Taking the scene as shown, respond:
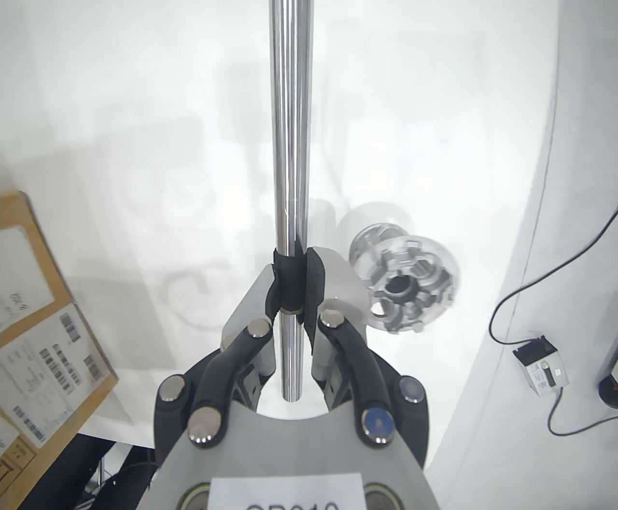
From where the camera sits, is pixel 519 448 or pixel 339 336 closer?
pixel 339 336

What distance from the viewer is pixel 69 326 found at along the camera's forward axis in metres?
0.229

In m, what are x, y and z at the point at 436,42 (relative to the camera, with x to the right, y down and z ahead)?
(0.076, -0.121, 0.122)

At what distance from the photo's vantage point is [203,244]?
0.191 meters

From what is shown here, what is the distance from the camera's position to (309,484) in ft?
0.160

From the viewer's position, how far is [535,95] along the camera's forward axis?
125 millimetres

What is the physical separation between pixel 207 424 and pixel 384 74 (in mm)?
181

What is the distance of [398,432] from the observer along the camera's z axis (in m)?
0.063

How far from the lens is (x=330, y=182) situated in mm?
161

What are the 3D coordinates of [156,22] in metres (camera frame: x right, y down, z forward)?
(-0.092, -0.145, 0.131)

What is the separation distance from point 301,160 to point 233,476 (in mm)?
99

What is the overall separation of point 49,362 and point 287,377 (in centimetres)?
24.3

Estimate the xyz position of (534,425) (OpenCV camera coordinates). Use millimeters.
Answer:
(1150, 844, 1059)

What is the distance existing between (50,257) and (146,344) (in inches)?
4.96

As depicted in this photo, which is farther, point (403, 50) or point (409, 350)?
point (409, 350)

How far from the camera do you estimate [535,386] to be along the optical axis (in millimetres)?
860

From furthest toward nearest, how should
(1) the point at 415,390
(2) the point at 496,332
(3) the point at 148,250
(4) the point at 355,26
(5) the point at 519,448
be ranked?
1. (5) the point at 519,448
2. (2) the point at 496,332
3. (3) the point at 148,250
4. (4) the point at 355,26
5. (1) the point at 415,390

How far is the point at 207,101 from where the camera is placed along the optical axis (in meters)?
0.148

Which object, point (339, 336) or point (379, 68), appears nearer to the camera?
point (339, 336)

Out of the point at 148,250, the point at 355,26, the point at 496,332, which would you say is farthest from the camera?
the point at 496,332

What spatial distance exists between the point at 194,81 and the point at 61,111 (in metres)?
0.112

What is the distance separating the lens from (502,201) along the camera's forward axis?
0.152 metres

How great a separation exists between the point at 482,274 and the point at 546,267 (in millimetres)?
903
